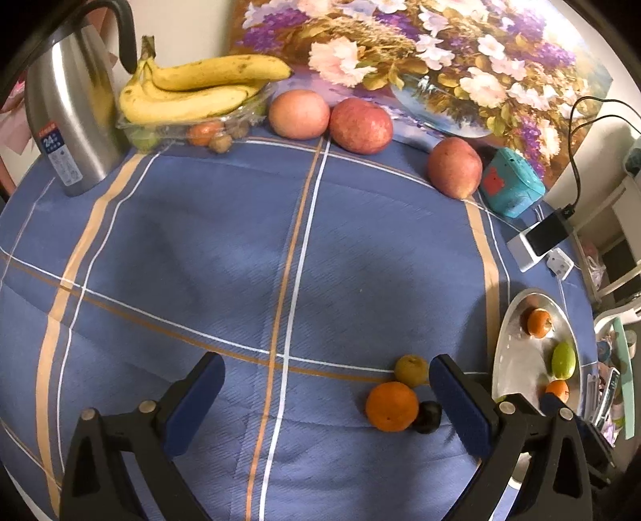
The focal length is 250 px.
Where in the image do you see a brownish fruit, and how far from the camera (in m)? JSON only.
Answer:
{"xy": [411, 370], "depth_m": 0.161}

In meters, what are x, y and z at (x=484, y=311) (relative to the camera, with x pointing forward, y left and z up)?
(0.215, -0.165, -0.031)

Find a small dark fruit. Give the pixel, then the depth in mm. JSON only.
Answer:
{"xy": [428, 417], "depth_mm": 150}

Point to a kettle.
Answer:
(72, 116)

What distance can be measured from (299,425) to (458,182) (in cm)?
30.0

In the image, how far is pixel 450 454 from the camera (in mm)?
154

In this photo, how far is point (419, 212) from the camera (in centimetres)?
25.0

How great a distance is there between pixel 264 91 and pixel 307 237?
0.193 m

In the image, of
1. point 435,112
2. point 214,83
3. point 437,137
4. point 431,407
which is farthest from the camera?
point 437,137

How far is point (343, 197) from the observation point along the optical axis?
23.6 centimetres

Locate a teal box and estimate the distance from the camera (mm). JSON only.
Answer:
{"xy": [511, 188], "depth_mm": 253}

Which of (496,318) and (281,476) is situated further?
(496,318)

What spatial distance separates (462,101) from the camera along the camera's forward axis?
0.236 meters

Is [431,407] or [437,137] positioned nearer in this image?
[431,407]

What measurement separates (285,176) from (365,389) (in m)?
0.210

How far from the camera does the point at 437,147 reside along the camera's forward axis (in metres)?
0.252

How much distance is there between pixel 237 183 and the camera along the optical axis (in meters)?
0.220

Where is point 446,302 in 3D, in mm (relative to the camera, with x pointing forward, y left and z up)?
(210, -114, -19)

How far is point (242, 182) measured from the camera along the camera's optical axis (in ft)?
0.725

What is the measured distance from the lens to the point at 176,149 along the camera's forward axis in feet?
0.740

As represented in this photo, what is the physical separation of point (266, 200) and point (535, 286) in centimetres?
37.6
